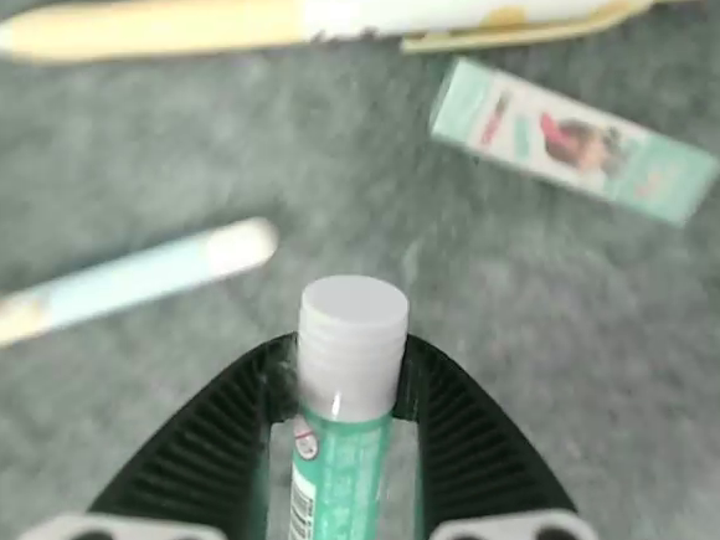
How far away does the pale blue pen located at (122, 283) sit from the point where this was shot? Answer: 14.3 cm
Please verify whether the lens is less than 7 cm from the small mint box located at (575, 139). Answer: No
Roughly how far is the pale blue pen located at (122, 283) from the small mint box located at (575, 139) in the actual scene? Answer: 11.2 cm
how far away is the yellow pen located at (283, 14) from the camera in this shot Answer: 11.1 cm
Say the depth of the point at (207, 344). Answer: 16.2 cm
